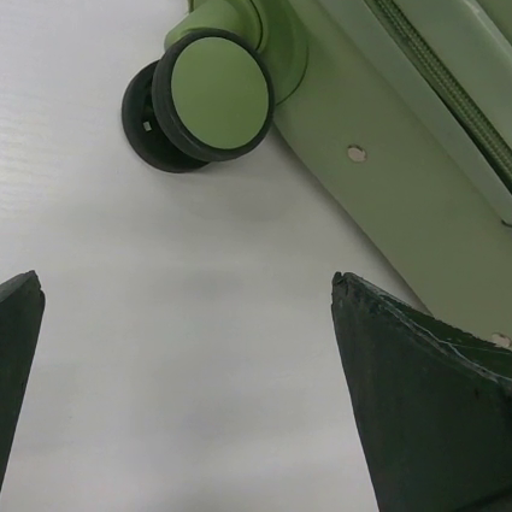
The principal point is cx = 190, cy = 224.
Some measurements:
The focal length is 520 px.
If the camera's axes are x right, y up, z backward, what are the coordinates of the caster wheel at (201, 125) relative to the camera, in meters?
[0.005, 0.039, -0.207]
